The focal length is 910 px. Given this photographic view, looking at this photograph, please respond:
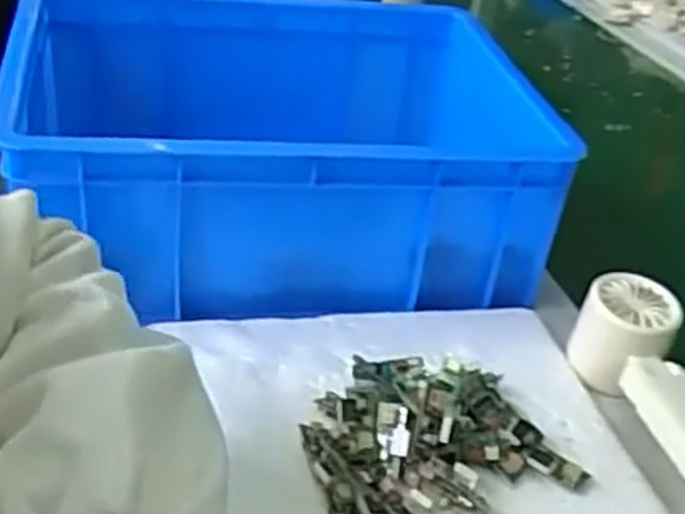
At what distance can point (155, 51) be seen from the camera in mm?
707

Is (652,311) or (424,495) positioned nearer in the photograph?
(424,495)

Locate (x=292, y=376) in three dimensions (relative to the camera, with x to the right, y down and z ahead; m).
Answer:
(-0.028, 0.067, 0.511)

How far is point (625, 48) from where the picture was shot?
4.269 feet

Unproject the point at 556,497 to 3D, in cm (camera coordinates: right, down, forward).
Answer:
(10.5, 11.8, 43.9)

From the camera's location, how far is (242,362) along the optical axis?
0.515 m

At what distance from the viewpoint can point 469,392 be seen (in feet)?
1.506

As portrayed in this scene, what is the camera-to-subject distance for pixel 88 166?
0.489 m

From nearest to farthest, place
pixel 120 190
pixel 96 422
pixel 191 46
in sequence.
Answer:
pixel 96 422, pixel 120 190, pixel 191 46

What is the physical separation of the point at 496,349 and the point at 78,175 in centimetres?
25.5

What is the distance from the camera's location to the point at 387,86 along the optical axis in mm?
734

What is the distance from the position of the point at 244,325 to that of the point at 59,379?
26.9cm

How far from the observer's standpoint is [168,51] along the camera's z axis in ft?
2.327

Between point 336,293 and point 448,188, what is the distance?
99 millimetres

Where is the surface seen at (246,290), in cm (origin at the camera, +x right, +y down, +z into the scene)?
(-5.9, 2.1, 56.2)

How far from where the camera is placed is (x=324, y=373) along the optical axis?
1.693ft

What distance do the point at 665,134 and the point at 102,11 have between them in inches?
22.55

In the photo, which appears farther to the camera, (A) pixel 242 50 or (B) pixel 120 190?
(A) pixel 242 50

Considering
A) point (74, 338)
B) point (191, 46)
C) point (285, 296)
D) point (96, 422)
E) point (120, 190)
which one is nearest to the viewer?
point (96, 422)

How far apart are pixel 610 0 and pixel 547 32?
122 mm

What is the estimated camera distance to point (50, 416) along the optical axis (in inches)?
10.63

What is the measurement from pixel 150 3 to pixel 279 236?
0.254 m

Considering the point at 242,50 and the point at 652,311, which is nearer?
the point at 652,311
